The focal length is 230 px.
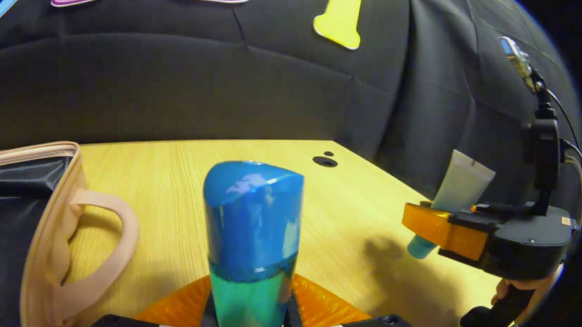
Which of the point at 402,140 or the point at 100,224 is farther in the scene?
the point at 402,140

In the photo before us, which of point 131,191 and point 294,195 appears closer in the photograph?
point 294,195

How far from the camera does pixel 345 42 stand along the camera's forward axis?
465 mm

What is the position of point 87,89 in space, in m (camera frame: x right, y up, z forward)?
(-0.348, 0.158, 0.260)

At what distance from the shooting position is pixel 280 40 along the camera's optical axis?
39.3 cm

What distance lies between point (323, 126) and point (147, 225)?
0.50 m

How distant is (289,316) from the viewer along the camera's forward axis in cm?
8.3

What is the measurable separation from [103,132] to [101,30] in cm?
23.5

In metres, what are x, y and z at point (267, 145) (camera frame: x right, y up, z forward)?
(-0.053, 0.048, 0.517)

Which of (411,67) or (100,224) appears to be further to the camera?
(411,67)

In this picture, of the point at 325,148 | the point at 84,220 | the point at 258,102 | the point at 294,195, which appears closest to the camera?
the point at 294,195

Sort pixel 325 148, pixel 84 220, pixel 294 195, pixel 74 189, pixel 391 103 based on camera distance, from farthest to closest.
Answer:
pixel 391 103
pixel 325 148
pixel 84 220
pixel 74 189
pixel 294 195

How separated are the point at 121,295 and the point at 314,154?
18.64 inches

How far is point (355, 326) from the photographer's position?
65 millimetres

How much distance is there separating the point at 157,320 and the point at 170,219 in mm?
192

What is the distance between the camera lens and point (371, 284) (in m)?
0.20

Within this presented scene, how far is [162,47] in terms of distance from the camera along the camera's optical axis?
0.29 m

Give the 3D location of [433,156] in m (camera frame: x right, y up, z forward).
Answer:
(0.469, 0.031, 0.641)

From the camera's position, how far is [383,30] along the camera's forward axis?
0.50 m

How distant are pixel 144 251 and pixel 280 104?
16.61 inches

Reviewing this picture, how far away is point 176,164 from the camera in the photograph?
0.36 metres

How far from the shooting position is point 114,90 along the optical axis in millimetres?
295

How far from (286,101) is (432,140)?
49.4cm
